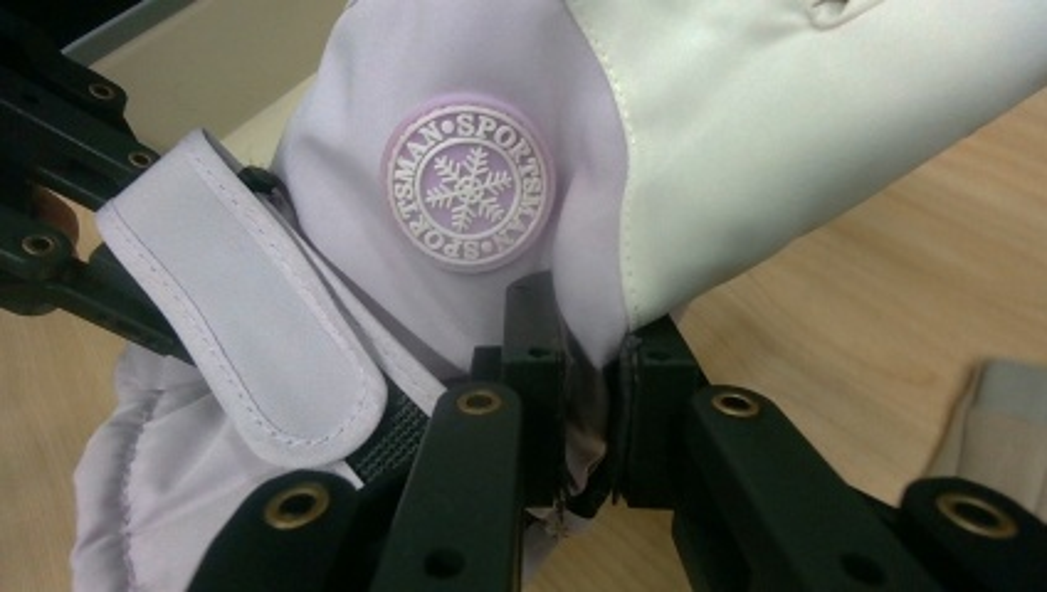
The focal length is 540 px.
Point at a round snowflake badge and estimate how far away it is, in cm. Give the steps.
Pixel: (467, 166)
Edges: (443, 107), (495, 264)
Apparent span = √((495 - 443)² + (264 - 107)²) = 165 px
Real span ≈ 2.5 cm
Distance from the camera = focal length · real span / apparent span = 540 · 2.5 / 165 = 8.2 cm
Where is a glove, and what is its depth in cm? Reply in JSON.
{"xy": [613, 141], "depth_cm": 7.9}
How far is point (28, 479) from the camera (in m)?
0.254
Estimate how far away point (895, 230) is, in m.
0.249
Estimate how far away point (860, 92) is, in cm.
7.4
